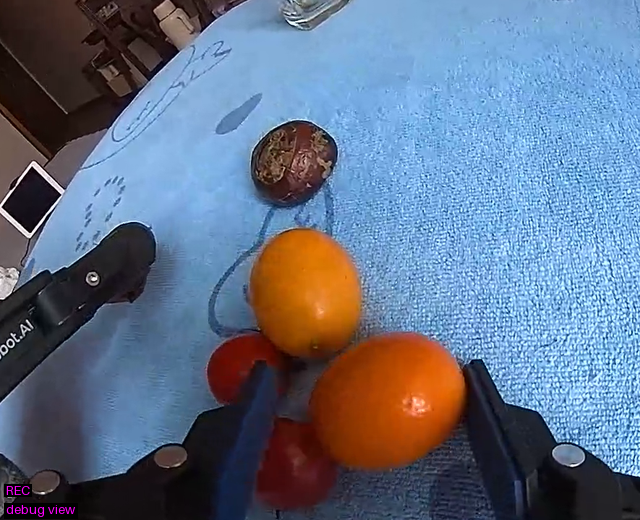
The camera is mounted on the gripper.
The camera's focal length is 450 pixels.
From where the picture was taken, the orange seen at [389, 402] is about 96 millimetres away.
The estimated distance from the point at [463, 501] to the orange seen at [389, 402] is 39 millimetres.
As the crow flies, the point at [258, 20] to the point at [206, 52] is 57 millimetres.
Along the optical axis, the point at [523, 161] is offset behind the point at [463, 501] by 43 millimetres.
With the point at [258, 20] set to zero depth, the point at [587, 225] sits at -246 millimetres.
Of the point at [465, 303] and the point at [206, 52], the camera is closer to the point at [465, 303].
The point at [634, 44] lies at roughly 142 millimetres from the camera.
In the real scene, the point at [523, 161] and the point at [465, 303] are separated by 58 millimetres, point to point.
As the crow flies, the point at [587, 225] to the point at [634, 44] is 103 millimetres.
